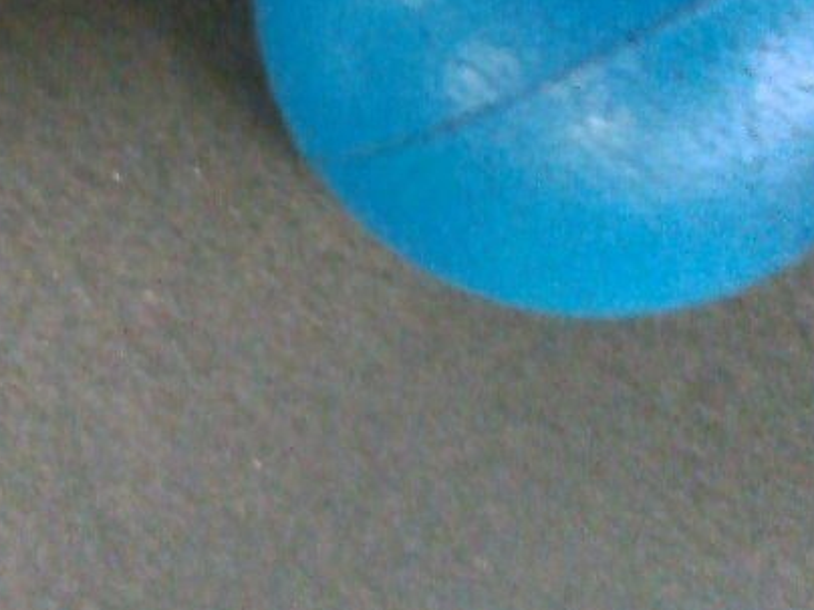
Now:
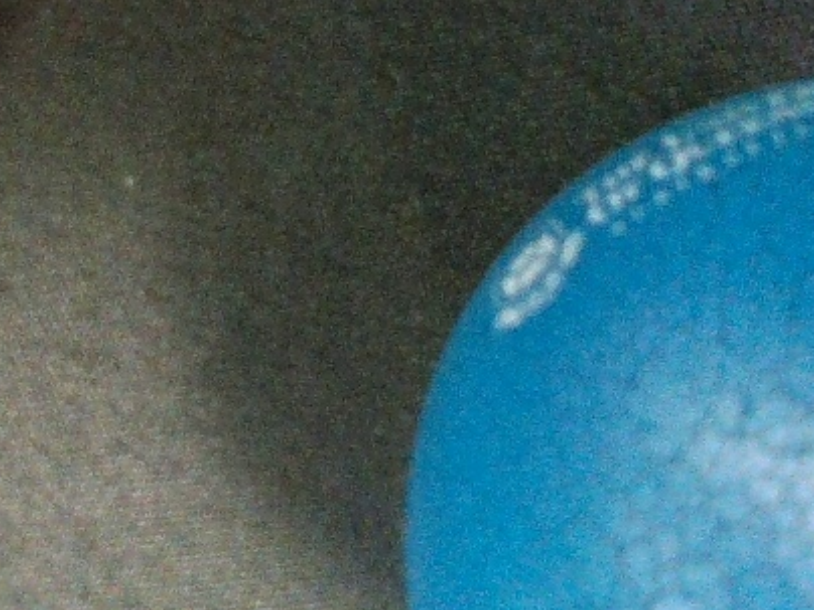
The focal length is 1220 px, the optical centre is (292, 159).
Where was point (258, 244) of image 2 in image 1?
out of view
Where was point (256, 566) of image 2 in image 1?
[175, 105]
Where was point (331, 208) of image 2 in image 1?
out of view
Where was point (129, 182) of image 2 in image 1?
out of view
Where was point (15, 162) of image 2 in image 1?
out of view
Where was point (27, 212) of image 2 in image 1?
out of view
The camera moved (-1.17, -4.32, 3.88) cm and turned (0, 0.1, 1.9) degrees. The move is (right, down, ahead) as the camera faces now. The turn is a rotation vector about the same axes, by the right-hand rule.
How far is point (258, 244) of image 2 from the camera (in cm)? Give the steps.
In image 1: out of view, so can't triangulate
Depth by eye ≈ 11.2 cm
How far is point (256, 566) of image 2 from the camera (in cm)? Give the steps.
In image 1: (175, 105)
Lens distortion: small
Without the rotation = (175, 105) rotated by (0, -0.1, -1.9) degrees = (171, 109)
Parallax in y = 109 − 566 = -457 px
Pixels from centre = 109 − 159 = -50 px
Depth = (focal length × move down − pixels from centre × move ahead) / parallax = (1220 × (-4.32) − (-50) × 3.88) / (-457) = (-5270.4 − (-194)) / (-457) = -5076.4 / (-457) = 11.1 cm
